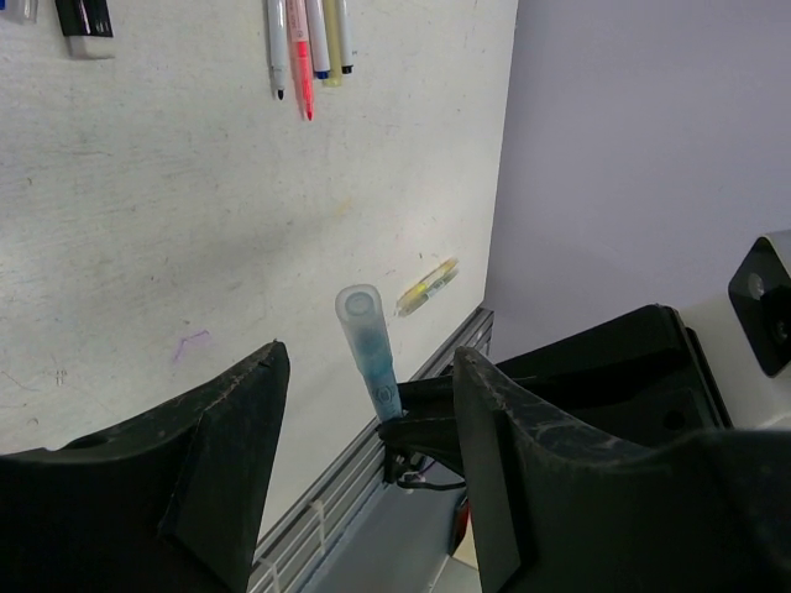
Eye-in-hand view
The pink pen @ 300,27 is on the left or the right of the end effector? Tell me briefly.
For alignment with the pink pen @ 300,27, the direction of travel is left.
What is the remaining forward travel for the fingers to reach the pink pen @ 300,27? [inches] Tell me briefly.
The approach-axis offset between the TCP and the pink pen @ 300,27 is 8.3 in.
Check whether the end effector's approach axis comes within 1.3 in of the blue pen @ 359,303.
yes
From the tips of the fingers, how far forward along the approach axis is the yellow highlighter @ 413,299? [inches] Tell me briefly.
Along the tool axis, the yellow highlighter @ 413,299 sits beyond the tool tip by 10.0 in.
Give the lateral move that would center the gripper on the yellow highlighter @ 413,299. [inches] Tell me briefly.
Taken left-right from the claw, the yellow highlighter @ 413,299 is located 1.3 in right.
